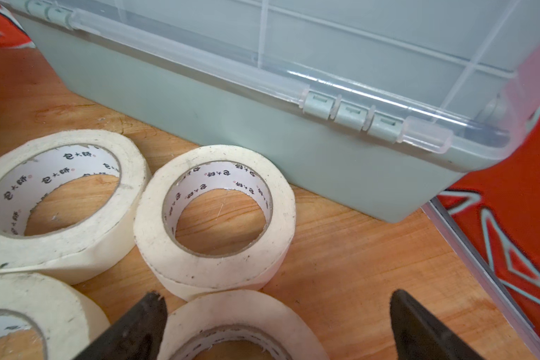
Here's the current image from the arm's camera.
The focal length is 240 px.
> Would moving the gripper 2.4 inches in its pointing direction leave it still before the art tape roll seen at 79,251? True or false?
false
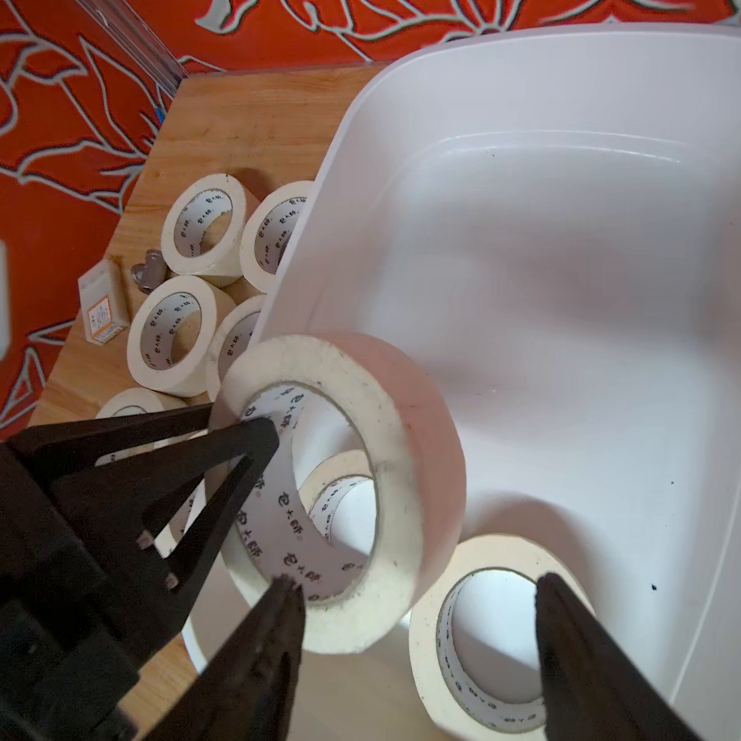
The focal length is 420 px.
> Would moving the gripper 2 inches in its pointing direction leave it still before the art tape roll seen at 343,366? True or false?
true
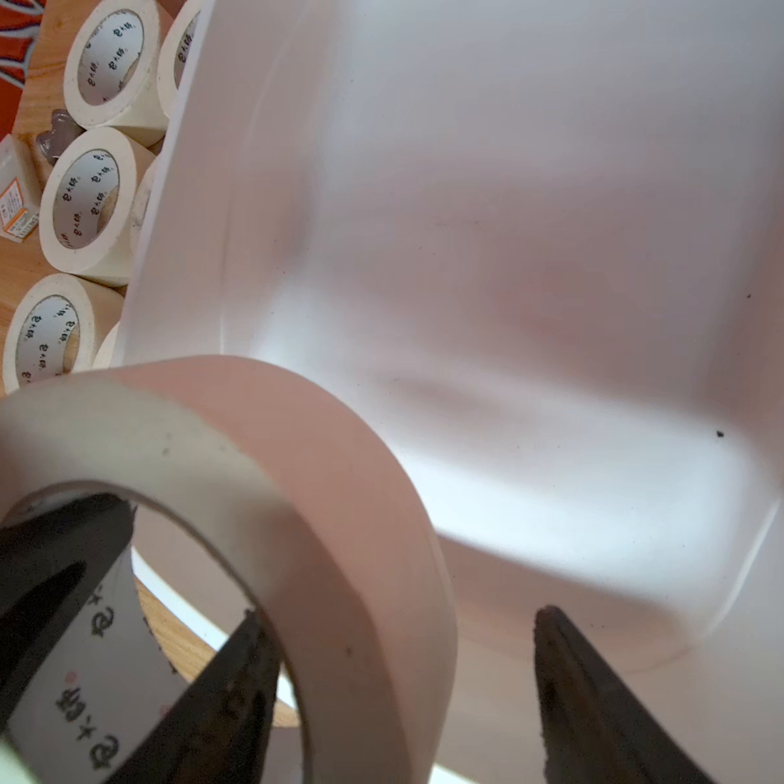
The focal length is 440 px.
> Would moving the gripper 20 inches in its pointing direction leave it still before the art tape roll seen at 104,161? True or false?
false
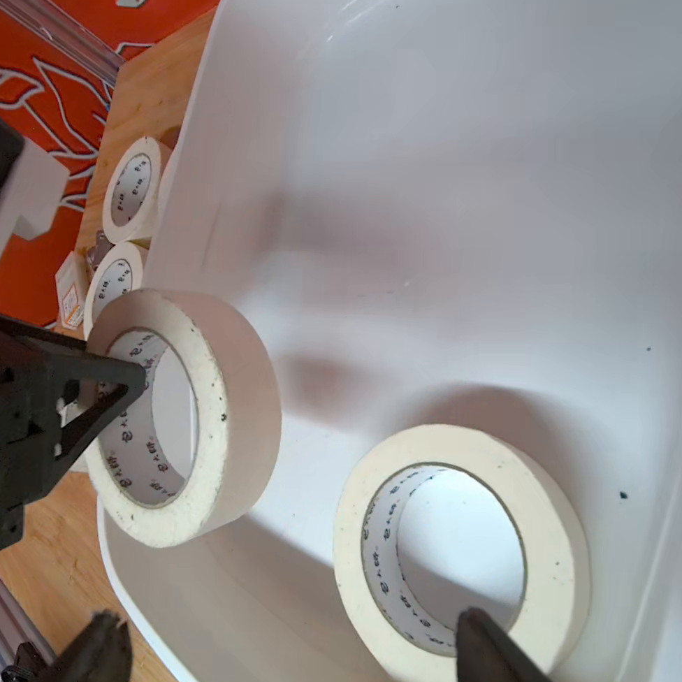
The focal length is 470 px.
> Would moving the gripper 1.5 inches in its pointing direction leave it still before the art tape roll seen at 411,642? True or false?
true
